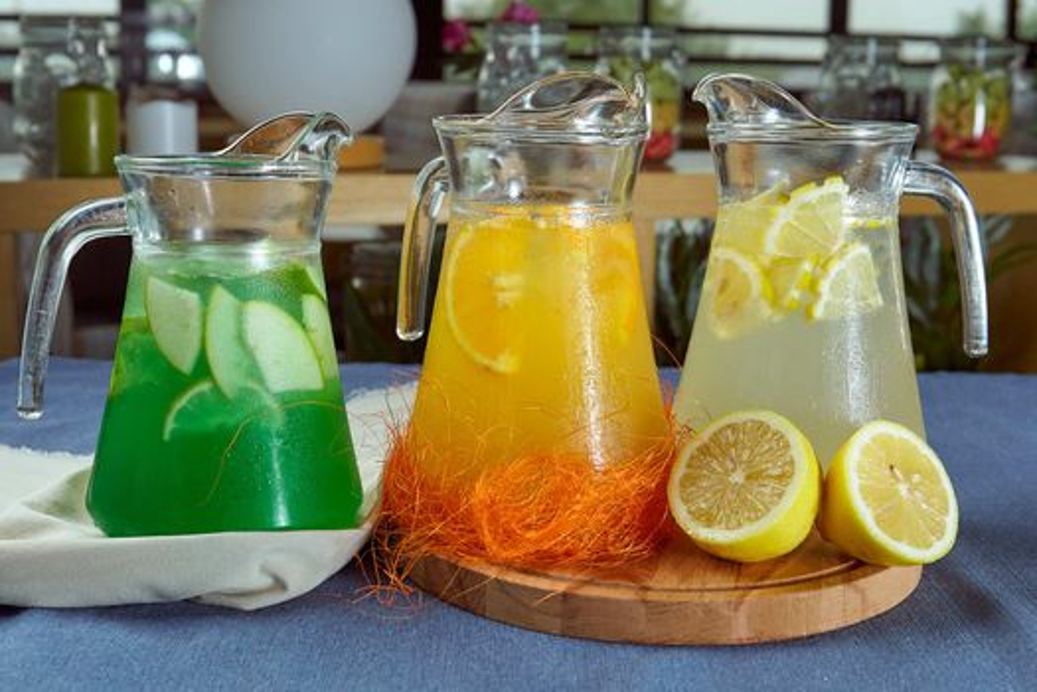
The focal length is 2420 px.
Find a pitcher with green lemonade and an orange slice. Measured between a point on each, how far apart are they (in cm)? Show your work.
Pitcher with green lemonade: at (216, 341), depth ≈ 110.9 cm
Orange slice: at (486, 293), depth ≈ 116.9 cm
Difference across the image ≈ 12.5 cm
Depth difference = 116.9 - 110.9 = 6.0 cm
Distance = √(difference across the image² + depth difference²) = √(12.5² + 6.0²) = 13.9 cm
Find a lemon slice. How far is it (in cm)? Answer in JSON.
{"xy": [747, 487], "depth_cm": 112.0}
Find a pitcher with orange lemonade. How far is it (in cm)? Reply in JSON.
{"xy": [532, 339], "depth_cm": 116.0}
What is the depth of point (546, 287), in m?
1.161
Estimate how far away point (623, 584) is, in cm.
108.6
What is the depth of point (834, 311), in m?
1.206
